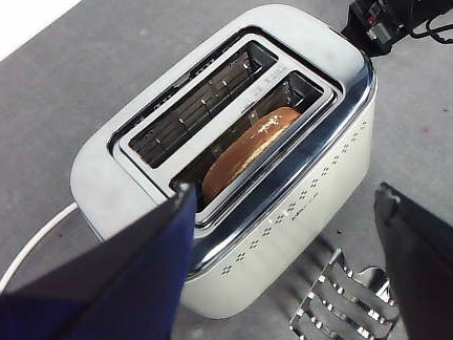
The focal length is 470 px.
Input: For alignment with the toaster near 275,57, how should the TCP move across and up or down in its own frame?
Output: left: 1.0 cm; down: 3.5 cm
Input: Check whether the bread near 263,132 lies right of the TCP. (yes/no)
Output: no
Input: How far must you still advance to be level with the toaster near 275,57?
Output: 28.9 cm
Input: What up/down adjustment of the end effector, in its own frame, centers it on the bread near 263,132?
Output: down: 7.8 cm
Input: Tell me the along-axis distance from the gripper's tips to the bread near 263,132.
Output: 22.4 cm
